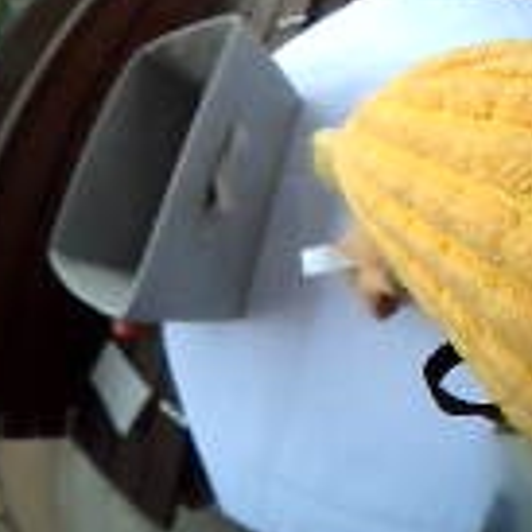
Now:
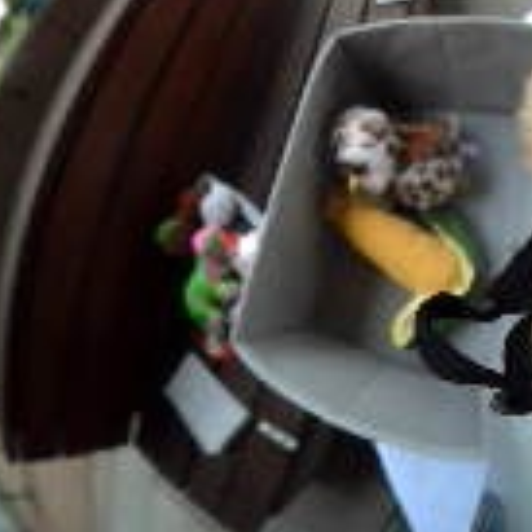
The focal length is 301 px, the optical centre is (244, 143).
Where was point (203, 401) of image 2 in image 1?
[118, 385]
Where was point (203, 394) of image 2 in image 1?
[118, 378]
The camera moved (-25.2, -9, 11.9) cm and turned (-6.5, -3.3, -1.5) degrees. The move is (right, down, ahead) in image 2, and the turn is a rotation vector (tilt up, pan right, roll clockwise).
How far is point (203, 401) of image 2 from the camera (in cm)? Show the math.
In image 1: (118, 385)
Lens distortion: too large to triangulate
Estimated depth: about 74.5 cm
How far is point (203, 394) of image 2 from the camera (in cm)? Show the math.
In image 1: (118, 378)
Lens distortion: too large to triangulate
Estimated depth: about 75.8 cm
